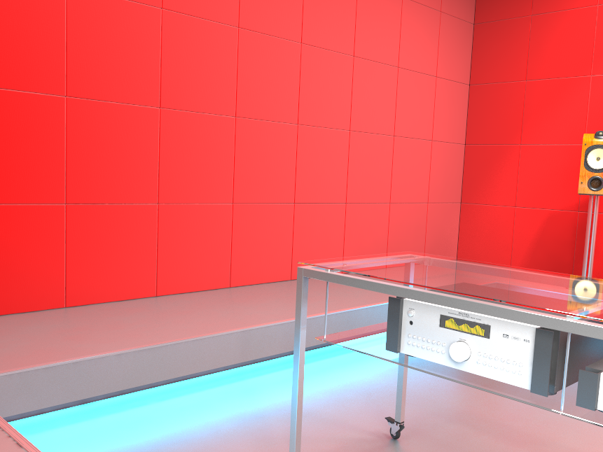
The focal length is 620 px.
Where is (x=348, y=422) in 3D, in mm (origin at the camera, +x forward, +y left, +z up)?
(2365, -180, -757)

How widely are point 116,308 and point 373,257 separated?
5.11ft

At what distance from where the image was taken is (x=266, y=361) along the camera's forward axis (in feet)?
10.2

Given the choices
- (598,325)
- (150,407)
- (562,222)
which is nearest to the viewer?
(598,325)

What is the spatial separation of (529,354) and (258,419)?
1.29 metres

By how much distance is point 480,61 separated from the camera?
5222 mm

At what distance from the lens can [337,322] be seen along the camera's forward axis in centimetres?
317

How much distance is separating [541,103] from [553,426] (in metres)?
3.12

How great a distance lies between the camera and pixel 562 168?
15.6 ft

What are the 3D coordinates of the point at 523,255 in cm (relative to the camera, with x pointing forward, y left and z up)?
(499, -178, -24)

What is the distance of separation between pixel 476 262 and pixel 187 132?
1943 millimetres

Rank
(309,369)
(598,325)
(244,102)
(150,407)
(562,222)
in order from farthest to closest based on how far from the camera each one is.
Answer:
(562,222)
(244,102)
(309,369)
(150,407)
(598,325)

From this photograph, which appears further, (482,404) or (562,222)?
(562,222)

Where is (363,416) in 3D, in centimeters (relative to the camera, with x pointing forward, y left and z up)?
(244, -25, -75)

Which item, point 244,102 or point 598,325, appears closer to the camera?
point 598,325

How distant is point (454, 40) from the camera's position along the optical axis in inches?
200

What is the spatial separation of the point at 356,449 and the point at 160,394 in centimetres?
89

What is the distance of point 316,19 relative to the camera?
3974 mm

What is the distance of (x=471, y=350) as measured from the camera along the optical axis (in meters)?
1.45

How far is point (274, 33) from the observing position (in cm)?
374

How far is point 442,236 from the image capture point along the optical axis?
5240 millimetres

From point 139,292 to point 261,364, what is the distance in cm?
76

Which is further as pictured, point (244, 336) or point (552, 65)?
point (552, 65)
